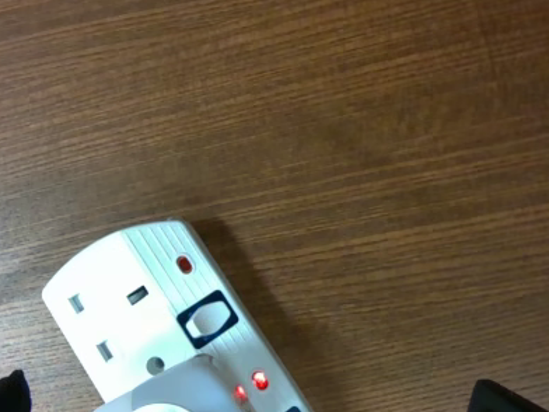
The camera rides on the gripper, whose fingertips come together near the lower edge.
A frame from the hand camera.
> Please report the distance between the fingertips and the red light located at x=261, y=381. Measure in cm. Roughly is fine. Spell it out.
eight centimetres
